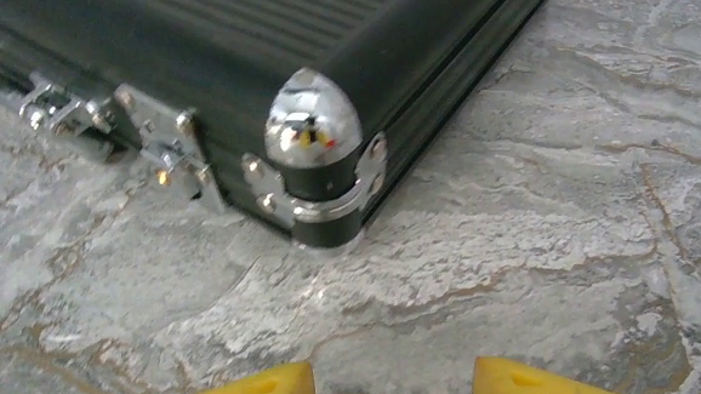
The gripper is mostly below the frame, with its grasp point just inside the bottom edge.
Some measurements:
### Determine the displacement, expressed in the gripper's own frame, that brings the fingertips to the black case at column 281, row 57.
1.0 inches to the left; 2.2 inches up; 1.8 inches forward

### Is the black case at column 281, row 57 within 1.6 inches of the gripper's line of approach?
no

